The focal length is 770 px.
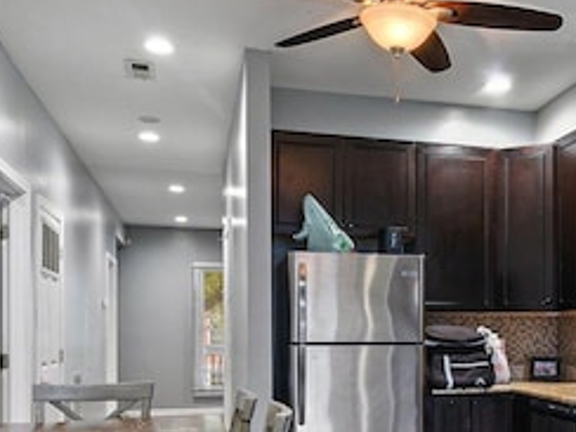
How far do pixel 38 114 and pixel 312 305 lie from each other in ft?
8.02

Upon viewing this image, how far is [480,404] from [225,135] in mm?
3119

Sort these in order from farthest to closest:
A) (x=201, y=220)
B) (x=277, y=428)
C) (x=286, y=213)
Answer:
(x=201, y=220) > (x=286, y=213) > (x=277, y=428)

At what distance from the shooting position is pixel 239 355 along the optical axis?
14.7 feet

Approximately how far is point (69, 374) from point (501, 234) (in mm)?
3656

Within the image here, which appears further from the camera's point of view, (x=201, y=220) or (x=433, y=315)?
(x=201, y=220)

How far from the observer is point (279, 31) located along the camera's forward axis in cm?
410

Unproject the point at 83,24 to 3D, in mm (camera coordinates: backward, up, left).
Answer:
(-4198, 901, 946)

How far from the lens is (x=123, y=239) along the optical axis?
10910mm

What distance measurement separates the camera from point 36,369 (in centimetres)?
511

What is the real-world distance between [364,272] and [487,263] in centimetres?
108

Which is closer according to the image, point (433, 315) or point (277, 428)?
point (277, 428)

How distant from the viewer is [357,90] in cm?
493

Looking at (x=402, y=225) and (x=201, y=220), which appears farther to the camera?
(x=201, y=220)

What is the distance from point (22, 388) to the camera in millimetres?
4673

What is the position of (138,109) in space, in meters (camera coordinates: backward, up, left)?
(-5.72, 0.69, 0.97)

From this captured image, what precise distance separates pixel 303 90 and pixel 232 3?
4.03 feet

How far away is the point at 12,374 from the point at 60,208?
1.75m

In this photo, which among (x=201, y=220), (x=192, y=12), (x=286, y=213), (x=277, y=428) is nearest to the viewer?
(x=277, y=428)

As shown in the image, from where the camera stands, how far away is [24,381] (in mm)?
4743

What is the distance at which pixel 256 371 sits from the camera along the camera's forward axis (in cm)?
401

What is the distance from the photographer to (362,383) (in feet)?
13.4

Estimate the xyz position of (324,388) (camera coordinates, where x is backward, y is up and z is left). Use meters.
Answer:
(-4.07, -0.92, -0.20)
